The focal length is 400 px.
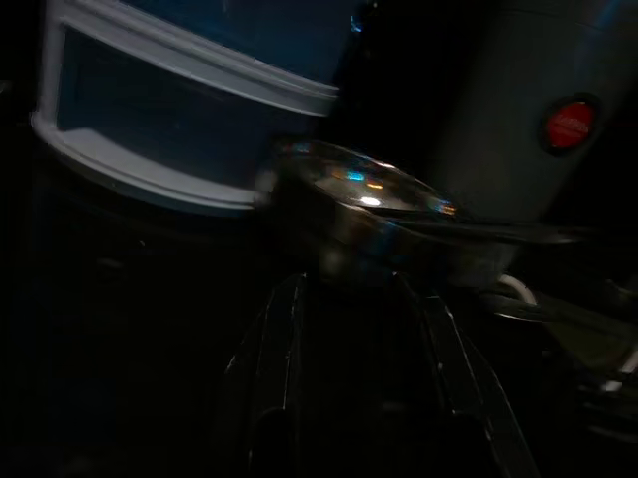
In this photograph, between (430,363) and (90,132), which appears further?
(90,132)

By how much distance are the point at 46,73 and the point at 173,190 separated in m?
0.117

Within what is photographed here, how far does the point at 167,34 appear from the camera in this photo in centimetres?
23.8

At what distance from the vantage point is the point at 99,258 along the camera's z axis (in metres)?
0.213

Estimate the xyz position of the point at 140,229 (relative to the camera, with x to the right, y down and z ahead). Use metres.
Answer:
(-0.114, -0.008, 0.248)

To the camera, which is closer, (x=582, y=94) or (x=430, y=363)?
(x=430, y=363)

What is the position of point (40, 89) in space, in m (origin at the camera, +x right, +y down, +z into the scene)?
(-0.202, -0.110, 0.281)

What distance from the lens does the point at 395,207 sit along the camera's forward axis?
1.100 feet

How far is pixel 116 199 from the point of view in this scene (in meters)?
0.280

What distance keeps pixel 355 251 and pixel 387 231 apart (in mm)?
23

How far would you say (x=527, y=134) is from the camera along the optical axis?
318mm

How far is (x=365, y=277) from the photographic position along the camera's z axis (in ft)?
0.822

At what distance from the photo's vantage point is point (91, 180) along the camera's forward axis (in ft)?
0.931

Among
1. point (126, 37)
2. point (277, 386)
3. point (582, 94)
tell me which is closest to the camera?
point (277, 386)

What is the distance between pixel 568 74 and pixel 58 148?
0.381m

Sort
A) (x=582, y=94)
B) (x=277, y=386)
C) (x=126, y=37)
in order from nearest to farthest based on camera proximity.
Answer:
(x=277, y=386)
(x=126, y=37)
(x=582, y=94)

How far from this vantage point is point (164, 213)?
0.937 ft

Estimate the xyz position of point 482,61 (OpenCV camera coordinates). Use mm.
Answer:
(133, -149, 325)

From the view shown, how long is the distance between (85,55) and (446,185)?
0.978 feet

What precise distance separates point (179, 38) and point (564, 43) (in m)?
0.271

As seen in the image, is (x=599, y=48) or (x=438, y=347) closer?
(x=438, y=347)

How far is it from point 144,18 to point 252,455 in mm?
262

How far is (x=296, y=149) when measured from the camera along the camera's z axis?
31.3 cm
